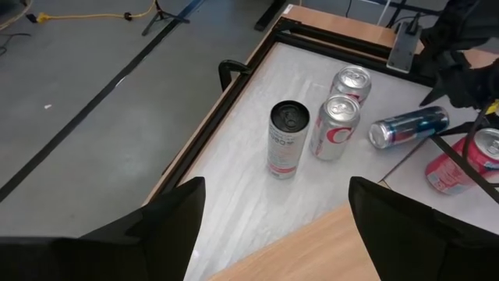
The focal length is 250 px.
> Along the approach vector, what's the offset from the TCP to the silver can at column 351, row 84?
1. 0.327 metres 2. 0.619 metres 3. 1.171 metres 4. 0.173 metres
1.
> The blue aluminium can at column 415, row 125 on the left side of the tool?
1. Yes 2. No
2.
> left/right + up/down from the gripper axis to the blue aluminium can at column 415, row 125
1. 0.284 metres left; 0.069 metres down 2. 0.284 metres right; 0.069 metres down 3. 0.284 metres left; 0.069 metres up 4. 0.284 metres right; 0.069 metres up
2.
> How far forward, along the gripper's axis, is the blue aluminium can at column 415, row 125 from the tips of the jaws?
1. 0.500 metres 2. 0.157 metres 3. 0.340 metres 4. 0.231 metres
3.
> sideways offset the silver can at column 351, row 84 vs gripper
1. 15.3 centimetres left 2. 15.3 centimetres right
2.
